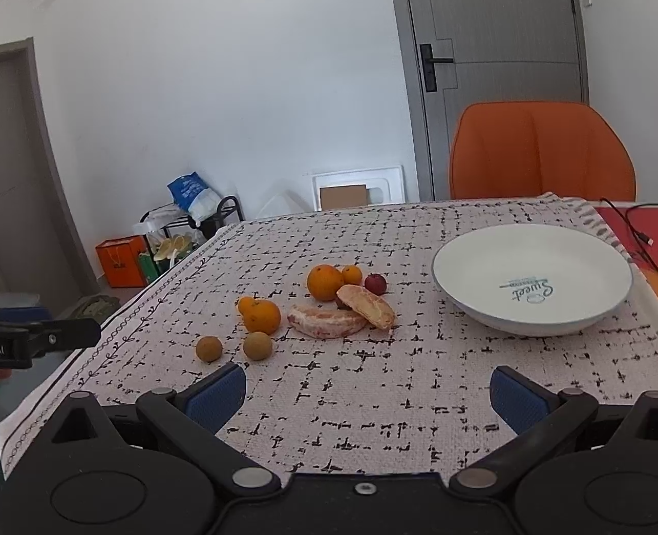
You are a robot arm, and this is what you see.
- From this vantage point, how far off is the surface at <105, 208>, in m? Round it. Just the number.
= 2.4
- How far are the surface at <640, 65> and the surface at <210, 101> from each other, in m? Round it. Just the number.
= 2.0
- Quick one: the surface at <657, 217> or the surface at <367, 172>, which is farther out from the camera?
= surface at <367, 172>
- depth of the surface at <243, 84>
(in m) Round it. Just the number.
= 1.8
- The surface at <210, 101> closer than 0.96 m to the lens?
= no
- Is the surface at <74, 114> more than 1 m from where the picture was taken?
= yes
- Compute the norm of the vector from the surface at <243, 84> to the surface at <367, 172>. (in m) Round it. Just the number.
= 0.8
